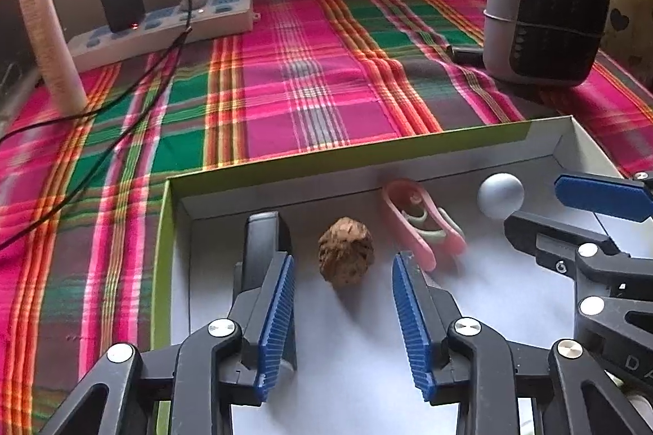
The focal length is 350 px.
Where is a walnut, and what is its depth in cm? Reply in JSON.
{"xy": [347, 246], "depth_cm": 13.8}
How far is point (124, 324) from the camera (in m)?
0.135
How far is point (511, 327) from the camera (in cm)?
13.7
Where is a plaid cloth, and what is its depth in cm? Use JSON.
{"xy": [331, 68], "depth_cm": 28.2}
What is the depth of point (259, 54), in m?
0.304
